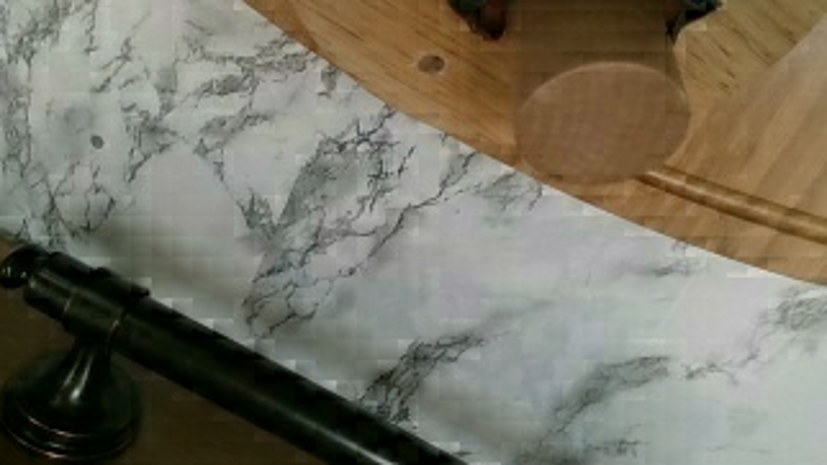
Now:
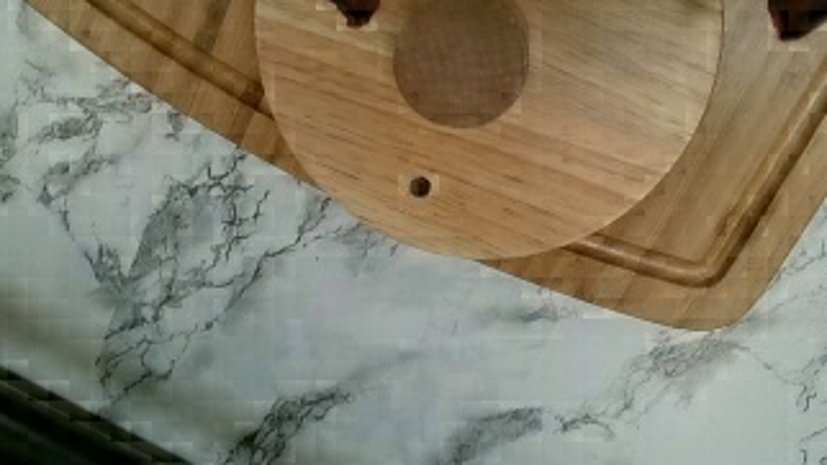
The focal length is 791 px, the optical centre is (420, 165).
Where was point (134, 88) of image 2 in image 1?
[291, 48]
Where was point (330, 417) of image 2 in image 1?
[463, 359]
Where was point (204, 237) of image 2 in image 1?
[350, 189]
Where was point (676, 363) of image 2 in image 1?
[803, 317]
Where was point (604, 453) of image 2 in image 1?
[727, 399]
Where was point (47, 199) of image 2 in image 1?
[203, 150]
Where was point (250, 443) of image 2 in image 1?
[386, 381]
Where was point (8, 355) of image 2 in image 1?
[160, 296]
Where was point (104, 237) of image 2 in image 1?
[256, 187]
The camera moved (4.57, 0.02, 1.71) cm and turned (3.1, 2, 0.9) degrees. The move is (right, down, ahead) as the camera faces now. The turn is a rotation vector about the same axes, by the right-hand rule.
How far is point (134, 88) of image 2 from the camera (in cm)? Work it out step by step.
In image 1: (291, 48)
Lens distortion: small
Corrected for the turn = (291, 48) rotated by (-3.1, -2, -0.9) degrees = (262, 93)
Parallax in x = 262 − 134 = 128 px
Pixels from centre = 262 − 420 = -158 px
Depth = (focal length × move right − pixels from centre × move ahead) / parallax = (791 × 4.57 − (-158) × 1.71) / 128 = (3614.87 − (-270.18)) / 128 = 3885.05 / 128 = 30.4 cm
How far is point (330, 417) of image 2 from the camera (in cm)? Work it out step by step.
In image 1: (463, 359)
Lens distortion: small
Corrected for the turn = (463, 359) rotated by (-3.1, -2, -0.9) degrees = (439, 404)
Parallax in x = 439 − 330 = 109 px
Pixels from centre = 439 − 420 = 19 px
Depth = (focal length × move right − pixels from centre × move ahead) / parallax = (791 × 4.57 − 19 × 1.71) / 109 = (3614.87 − 32.49) / 109 = 3582.38 / 109 = 32.9 cm
